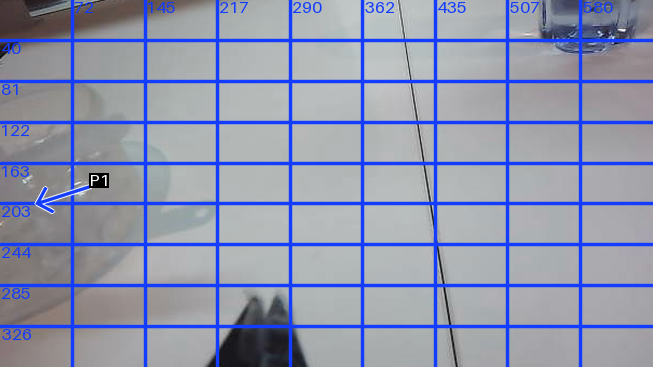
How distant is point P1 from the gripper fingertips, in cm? 24.0
